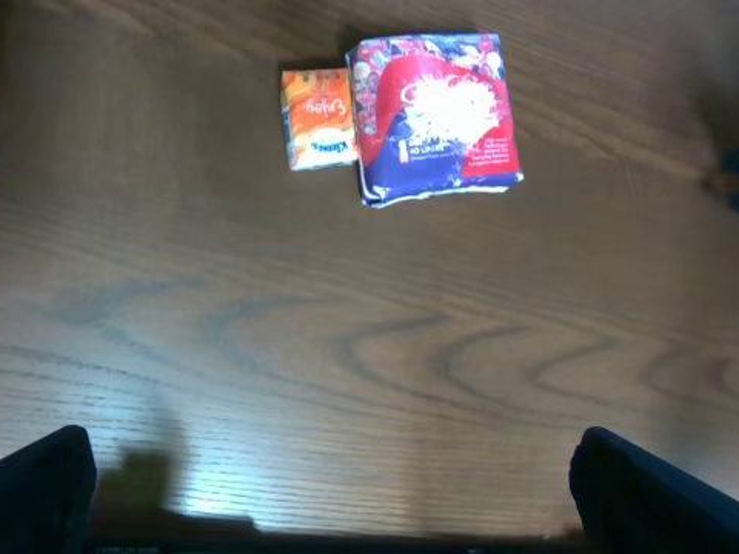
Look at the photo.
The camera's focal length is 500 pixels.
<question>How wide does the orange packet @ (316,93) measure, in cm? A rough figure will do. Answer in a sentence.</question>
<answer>The estimated width of the orange packet @ (316,93) is 5cm.</answer>
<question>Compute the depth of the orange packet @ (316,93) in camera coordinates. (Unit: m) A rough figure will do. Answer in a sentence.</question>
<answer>From the lens, the orange packet @ (316,93) is about 0.39m away.</answer>
